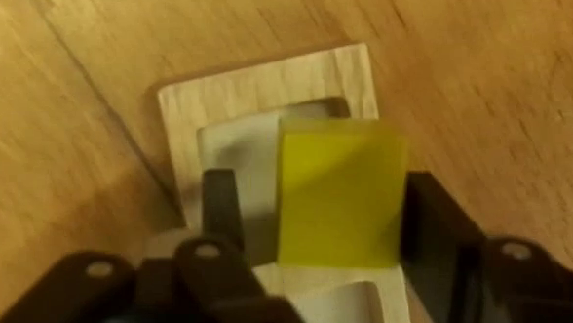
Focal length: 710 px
**Question:** Straight-line distance, the yellow block @ (x=342, y=194) to the wooden tray @ (x=266, y=87)? A rough figure will do.
**Answer:** The distance is about 3 cm.

**Question:** I want to know how far the wooden tray @ (x=266, y=87) is from the camera. A rough figure will do.
**Answer:** 17 cm or so.

**Question:** what is distance of the yellow block @ (x=342, y=194) to the camera
A rough figure will do.
**Answer:** It's 16 cm away.

**Question:** Which one's further back, the spot at (x=89, y=77) or the spot at (x=553, y=313)?
**Answer:** The spot at (x=89, y=77) is the farther one.

